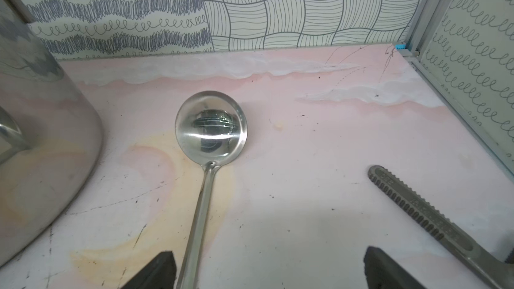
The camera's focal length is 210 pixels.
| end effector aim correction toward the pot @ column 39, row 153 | 18.5 centimetres to the left; 0.6 centimetres up. |
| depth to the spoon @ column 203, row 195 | 19.7 centimetres. |
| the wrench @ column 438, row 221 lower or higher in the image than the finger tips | Higher. |
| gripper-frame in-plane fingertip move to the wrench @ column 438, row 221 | 13.8 centimetres to the right; 4.0 centimetres down. |
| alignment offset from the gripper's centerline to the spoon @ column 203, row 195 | 6.2 centimetres to the left; 4.2 centimetres down. |
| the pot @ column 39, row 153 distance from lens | 16.6 centimetres. |
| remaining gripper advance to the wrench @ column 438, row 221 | 6.1 centimetres. |
